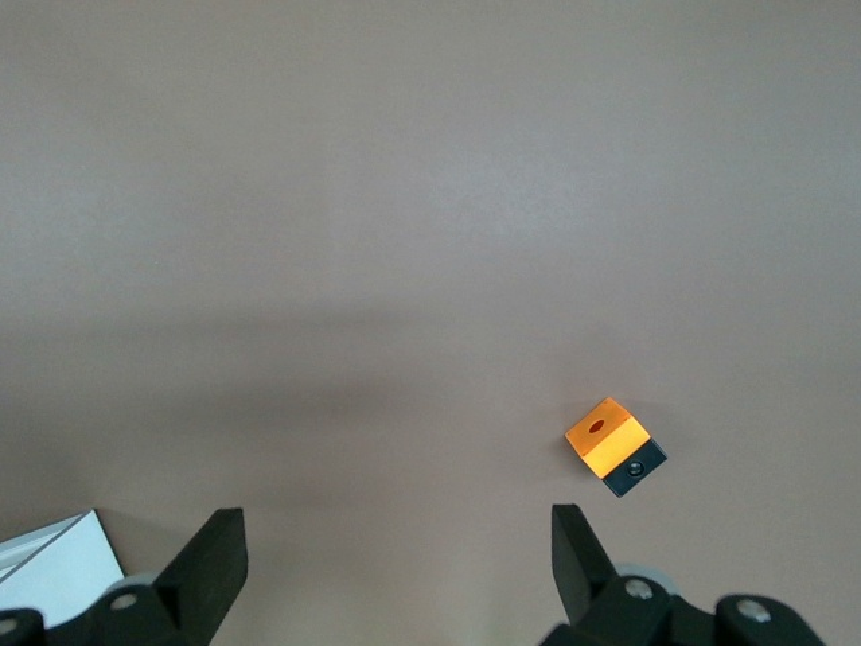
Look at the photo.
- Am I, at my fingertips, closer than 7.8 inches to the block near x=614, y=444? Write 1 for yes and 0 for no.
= 0
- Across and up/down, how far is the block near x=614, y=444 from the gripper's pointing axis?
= right by 8.1 inches / down by 4.4 inches
